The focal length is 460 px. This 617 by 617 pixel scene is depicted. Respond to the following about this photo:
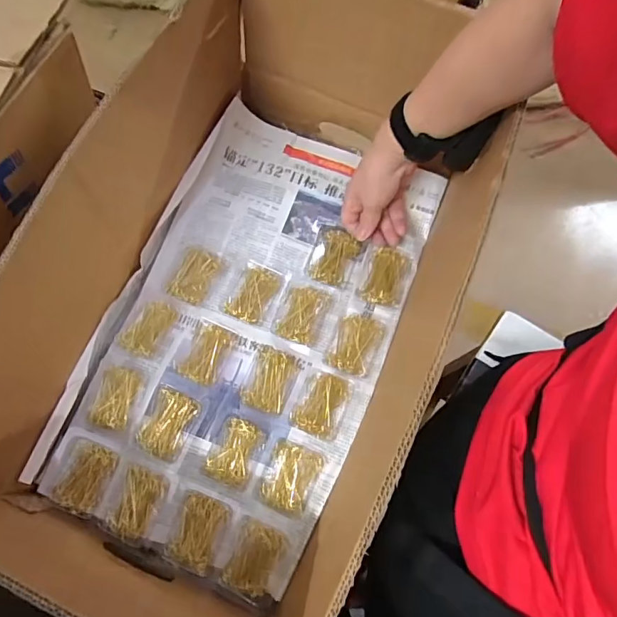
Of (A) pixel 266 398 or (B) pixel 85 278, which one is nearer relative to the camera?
(B) pixel 85 278

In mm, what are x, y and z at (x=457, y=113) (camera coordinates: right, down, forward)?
(126, -166, 426)

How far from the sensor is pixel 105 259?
1.568 ft

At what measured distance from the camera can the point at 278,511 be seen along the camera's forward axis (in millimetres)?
486

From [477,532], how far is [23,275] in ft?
1.35

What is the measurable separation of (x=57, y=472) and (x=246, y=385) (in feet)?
0.78

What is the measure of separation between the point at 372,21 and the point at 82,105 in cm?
37.5

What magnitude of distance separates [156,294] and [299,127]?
12.62 inches

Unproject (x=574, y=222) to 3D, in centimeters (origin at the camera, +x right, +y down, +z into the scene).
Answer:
(68.0, -21.4, 127.6)

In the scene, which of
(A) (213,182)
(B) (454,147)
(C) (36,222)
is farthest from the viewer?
(A) (213,182)

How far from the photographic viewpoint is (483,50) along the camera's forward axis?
1.205ft

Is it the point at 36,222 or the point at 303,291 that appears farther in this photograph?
the point at 303,291

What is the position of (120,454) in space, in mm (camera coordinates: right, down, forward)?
(-210, 163, 482)

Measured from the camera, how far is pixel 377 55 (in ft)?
1.81

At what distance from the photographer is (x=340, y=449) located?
1.693 ft

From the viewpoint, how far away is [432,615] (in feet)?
1.22

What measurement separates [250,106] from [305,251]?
235 millimetres

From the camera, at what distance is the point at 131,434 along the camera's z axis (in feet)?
1.62

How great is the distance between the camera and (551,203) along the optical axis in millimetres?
1335

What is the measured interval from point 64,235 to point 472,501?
0.41 m

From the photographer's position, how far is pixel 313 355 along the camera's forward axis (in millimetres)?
558

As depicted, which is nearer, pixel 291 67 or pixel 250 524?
pixel 250 524

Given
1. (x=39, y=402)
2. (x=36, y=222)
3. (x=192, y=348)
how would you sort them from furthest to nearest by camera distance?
(x=192, y=348) → (x=39, y=402) → (x=36, y=222)
